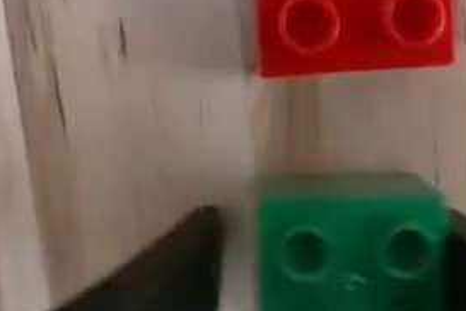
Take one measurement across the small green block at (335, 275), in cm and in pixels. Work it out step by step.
Real size ~ 3.1 cm
Edges: (258, 275), (444, 275)
Apparent size = 444 - 258 = 186 px
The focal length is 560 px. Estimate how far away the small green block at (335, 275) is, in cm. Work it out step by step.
Distance = focal length * real size / apparent size = 560 * 3.1 / 186 = 9.3 cm
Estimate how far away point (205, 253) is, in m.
0.09
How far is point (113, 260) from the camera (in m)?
0.11
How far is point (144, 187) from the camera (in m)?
0.11
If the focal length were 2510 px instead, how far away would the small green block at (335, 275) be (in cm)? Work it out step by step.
Distance = focal length * real size / apparent size = 2510 * 3.1 / 186 = 41.8 cm
